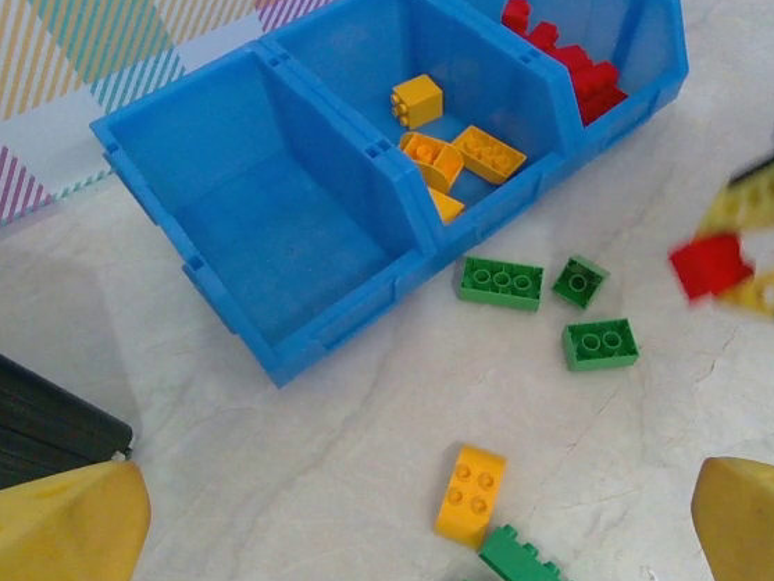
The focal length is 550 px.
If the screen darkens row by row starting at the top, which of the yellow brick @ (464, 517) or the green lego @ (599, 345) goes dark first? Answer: the green lego
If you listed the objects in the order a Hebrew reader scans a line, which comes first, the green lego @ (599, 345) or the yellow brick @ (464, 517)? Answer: the green lego
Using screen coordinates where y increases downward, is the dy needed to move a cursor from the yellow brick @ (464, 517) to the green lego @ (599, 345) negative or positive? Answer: negative
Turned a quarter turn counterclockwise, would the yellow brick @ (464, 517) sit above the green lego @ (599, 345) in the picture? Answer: no
